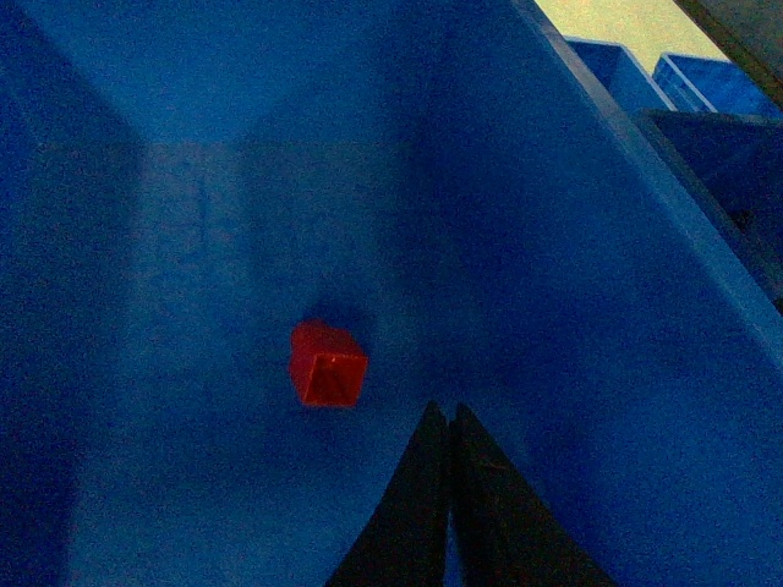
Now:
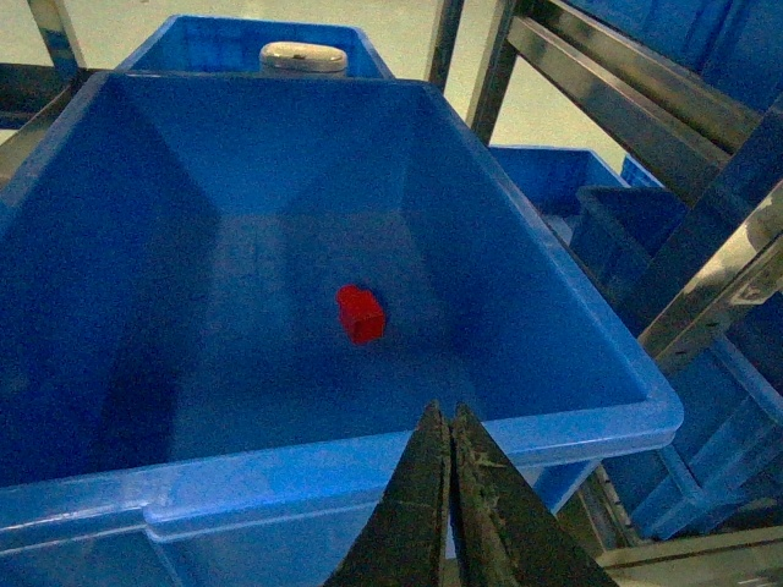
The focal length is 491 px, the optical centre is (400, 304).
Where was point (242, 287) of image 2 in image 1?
[181, 278]
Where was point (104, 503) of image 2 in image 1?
out of view
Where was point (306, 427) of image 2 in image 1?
[290, 541]
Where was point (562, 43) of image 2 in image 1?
out of view
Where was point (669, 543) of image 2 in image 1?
hidden
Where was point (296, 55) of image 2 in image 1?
out of view
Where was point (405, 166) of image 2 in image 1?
[426, 80]
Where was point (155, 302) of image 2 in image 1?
[38, 308]
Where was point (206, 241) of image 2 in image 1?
[121, 192]
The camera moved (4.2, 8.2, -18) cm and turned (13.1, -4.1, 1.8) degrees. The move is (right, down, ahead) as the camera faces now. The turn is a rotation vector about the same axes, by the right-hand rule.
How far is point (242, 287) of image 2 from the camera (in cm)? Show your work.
Match in image 1: (181, 278)
Lens distortion: small
With the camera's turn undone = (181, 278) rotated by (-13.1, 4.1, -1.8) degrees = (220, 397)
Shift in y = 397 - 287 = 110 px
Pixels from centre = 397 - 304 = 93 px
Depth = (focal length * move down - pixels from centre * move ahead) / shift = (491 * 8.2 - 93 * (-18)) / 110 = (4026.2 - (-1674)) / 110 = 5700.2 / 110 = 51.8 cm
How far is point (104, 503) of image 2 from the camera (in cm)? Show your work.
Match in image 1: out of view, so can't triangulate
Estimated depth ≈ 16.5 cm
